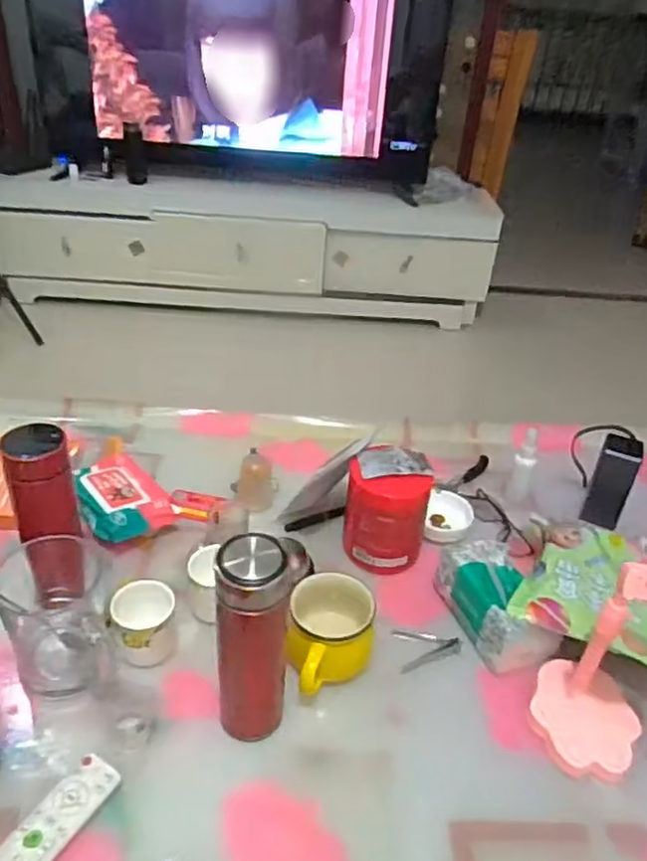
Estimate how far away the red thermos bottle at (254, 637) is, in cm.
61.3
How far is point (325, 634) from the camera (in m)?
0.665
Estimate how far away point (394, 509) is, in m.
0.791
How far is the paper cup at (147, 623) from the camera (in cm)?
72.3
